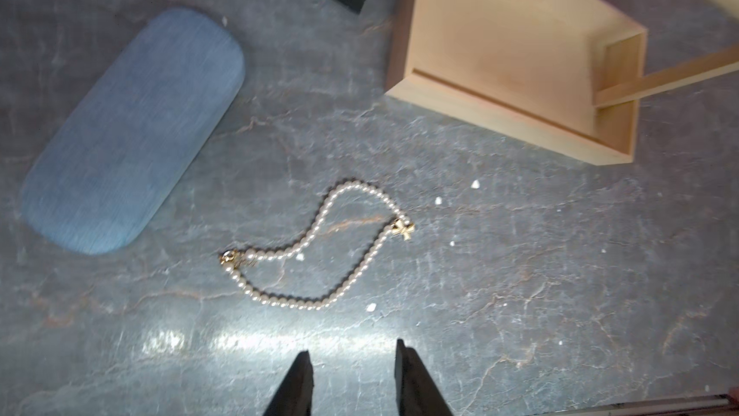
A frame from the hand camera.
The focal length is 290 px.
(1) quick check: the jewelry display stand seen at (x=515, y=54) left or right of the tool tip
Solution: Right.
(2) Determine if the end effector, advanced 20 cm along its pointing direction, would still be short of the jewelry display stand seen at (x=515, y=54). (yes/no)
Solution: Yes.
